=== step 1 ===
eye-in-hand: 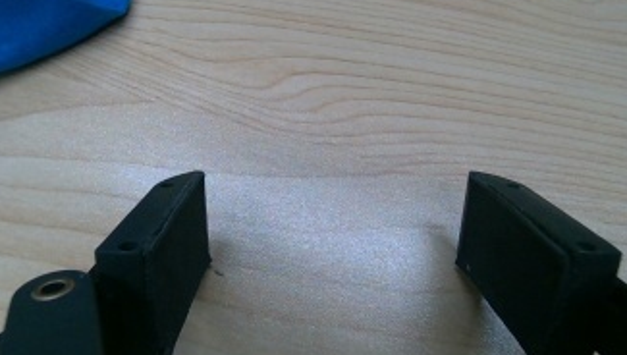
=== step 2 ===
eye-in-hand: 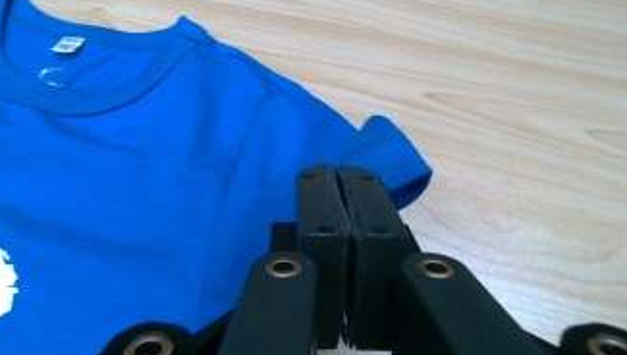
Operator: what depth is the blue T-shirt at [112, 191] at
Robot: roughly 17.0 cm
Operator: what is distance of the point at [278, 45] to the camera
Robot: roughly 22.6 cm
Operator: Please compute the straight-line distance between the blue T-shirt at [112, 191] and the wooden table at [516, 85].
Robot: roughly 19.7 cm
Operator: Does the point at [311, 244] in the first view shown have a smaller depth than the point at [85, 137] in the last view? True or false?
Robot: true
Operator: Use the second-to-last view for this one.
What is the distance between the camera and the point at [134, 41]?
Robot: roughly 14.1 cm
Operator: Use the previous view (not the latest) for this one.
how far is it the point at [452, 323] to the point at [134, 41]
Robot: roughly 13.1 cm
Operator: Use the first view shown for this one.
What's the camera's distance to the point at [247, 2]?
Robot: roughly 15.2 cm
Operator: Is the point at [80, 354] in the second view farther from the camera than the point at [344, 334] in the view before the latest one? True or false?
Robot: true
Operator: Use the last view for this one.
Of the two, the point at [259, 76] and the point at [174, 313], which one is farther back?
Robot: the point at [259, 76]
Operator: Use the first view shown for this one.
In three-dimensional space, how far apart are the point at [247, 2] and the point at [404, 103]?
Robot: roughly 7.0 cm
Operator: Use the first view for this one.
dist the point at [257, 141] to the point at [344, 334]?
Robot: roughly 5.8 cm
